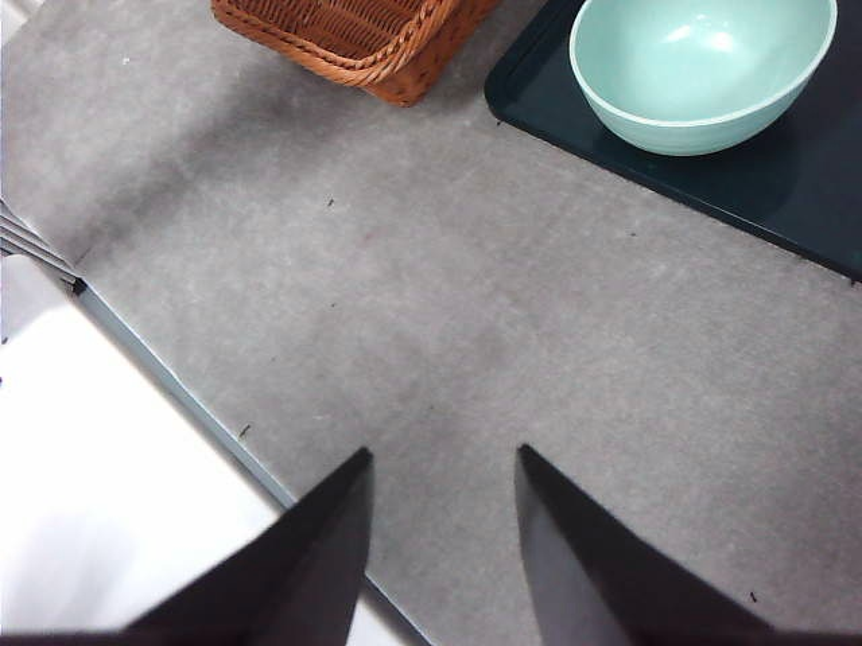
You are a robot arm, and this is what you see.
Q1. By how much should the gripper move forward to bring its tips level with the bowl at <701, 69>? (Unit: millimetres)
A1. The bowl at <701, 69> is 269mm ahead.

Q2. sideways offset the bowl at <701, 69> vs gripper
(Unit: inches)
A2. About 5.8in right.

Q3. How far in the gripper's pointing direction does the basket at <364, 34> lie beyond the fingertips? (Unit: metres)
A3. 0.390m.

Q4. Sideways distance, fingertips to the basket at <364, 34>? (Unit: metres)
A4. 0.057m left.

